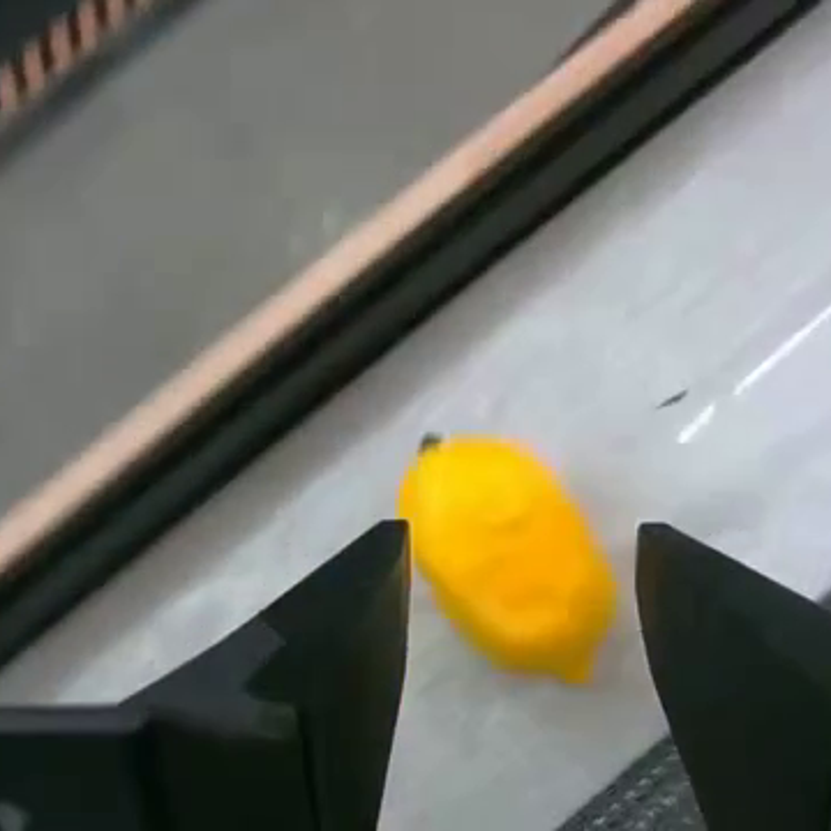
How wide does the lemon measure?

4.3cm

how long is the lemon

7.4cm

